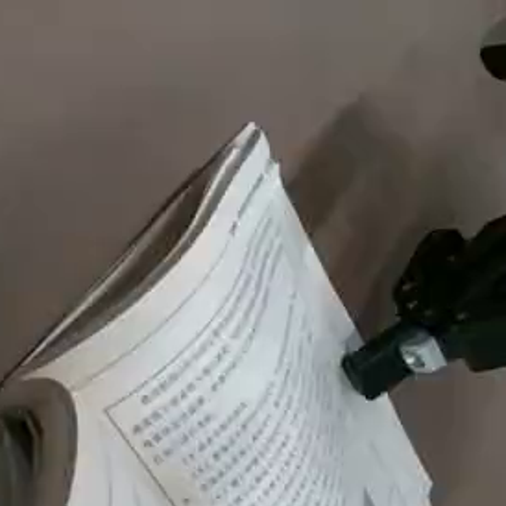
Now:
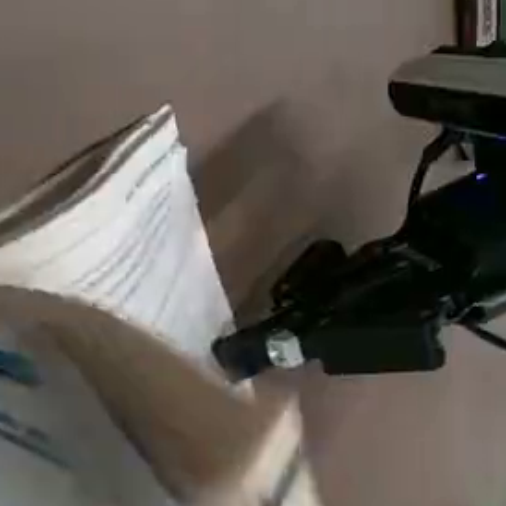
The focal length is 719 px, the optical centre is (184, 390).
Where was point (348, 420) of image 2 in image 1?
[489, 418]
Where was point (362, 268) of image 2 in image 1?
[489, 251]
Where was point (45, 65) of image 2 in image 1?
[126, 109]
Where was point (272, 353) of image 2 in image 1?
[409, 360]
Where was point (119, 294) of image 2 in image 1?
[242, 334]
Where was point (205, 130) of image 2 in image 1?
[294, 142]
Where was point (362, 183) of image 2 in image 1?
[460, 165]
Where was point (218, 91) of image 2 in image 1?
[300, 100]
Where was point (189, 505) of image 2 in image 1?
moved
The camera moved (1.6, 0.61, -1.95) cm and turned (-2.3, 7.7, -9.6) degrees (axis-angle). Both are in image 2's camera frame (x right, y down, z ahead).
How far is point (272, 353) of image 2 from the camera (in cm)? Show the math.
Same point in image 1: (409, 360)
Lens distortion: small
Without the rotation = (409, 360) rotated by (2.3, -7.7, 9.6) degrees = (311, 361)
Parallax in x = 311 − 272 = 39 px
Pixels from centre = 311 − 184 = 127 px
Depth = (focal length × move right − pixels from centre × move ahead) ÷ parallax = (719 × 1.6 − 127 × (-1.95)) ÷ 39 = (1150.4 − (-247.65)) ÷ 39 = 1398.05 ÷ 39 = 35.8 cm
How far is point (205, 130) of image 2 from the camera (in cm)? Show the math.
Same point in image 1: (294, 142)
Lens distortion: small
Without the rotation = (294, 142) rotated by (2.3, -7.7, 9.6) degrees = (240, 127)
Parallax in x = 240 − 205 = 35 px
Pixels from centre = 240 − 184 = 56 px
Depth = (focal length × move right − pixels from centre × move ahead) ÷ parallax = (719 × 1.6 − 56 × (-1.95)) ÷ 35 = (1150.4 − (-109.2)) ÷ 35 = 1259.6 ÷ 35 = 36.0 cm
